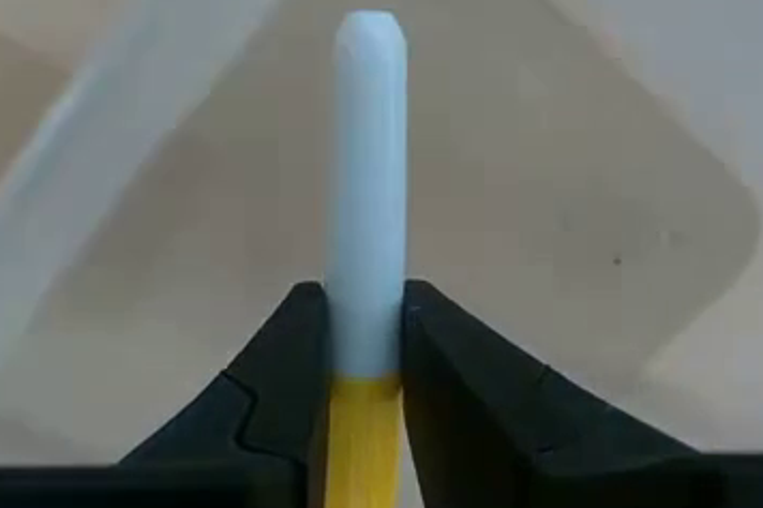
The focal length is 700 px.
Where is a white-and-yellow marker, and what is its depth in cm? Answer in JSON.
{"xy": [367, 236], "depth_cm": 9.8}
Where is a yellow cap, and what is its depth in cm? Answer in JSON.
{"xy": [363, 419], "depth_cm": 10.0}
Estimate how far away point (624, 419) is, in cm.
6.5
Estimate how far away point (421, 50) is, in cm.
13.2
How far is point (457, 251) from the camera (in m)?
0.14
